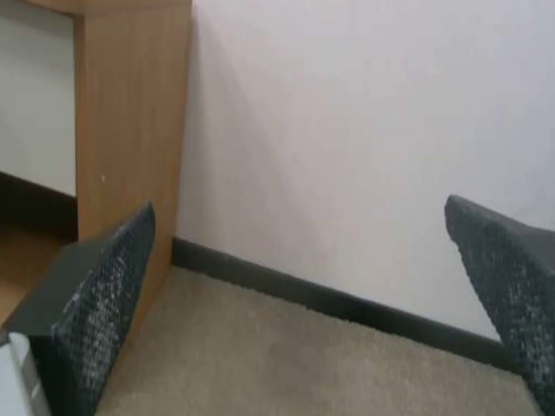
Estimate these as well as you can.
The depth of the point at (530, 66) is 25.0 in.
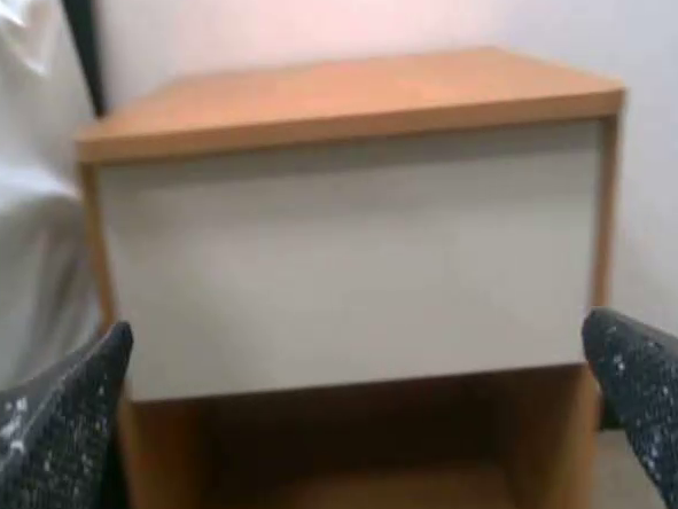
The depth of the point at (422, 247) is 17.0 in.
